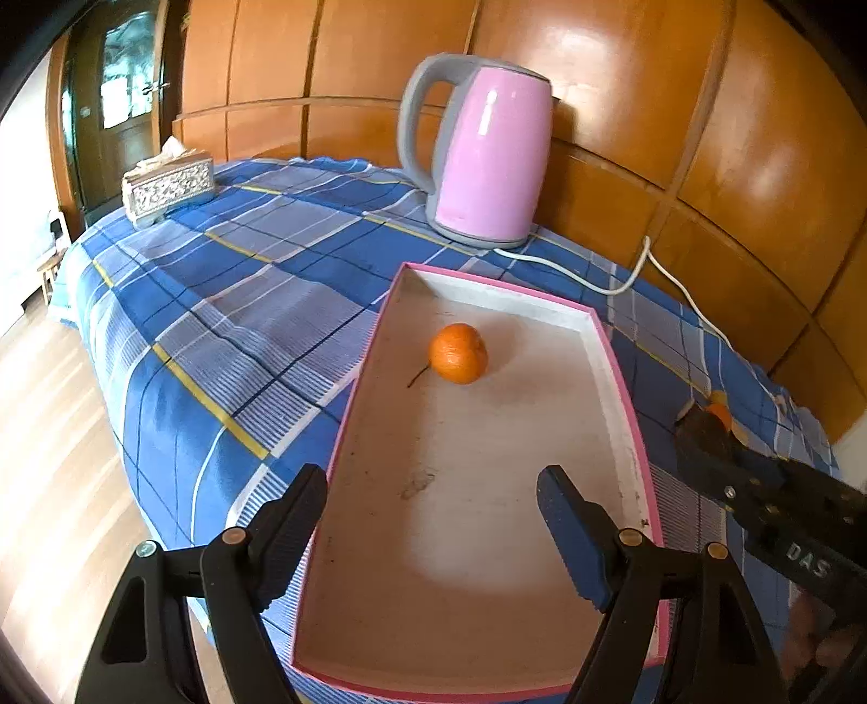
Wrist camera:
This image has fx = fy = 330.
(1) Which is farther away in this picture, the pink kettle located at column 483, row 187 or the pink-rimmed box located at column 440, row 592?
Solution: pink kettle
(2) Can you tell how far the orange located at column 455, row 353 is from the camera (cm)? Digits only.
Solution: 21.0
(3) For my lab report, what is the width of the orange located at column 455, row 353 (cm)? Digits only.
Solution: 4.0
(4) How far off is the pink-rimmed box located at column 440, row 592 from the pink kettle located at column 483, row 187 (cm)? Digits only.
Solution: 38.8
